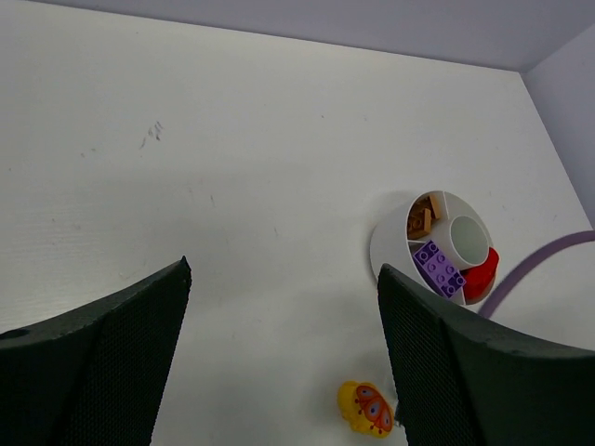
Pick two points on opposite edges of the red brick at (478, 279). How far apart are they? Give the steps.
True size ~ 5.1 cm
Edge pixels: (464, 291), (497, 264)
Apparent size = sqrt((497 - 464)**2 + (291 - 264)**2) = 43 px
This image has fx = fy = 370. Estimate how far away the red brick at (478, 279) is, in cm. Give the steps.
Distance from the camera = focal length * true size / apparent size = 370 * 5.1 / 43 = 43.9 cm
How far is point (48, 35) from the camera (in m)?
0.415
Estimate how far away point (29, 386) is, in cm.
6.2
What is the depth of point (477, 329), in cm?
8.2
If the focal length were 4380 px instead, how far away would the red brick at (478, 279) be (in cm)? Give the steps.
Distance from the camera = focal length * true size / apparent size = 4380 * 5.1 / 43 = 519.5 cm
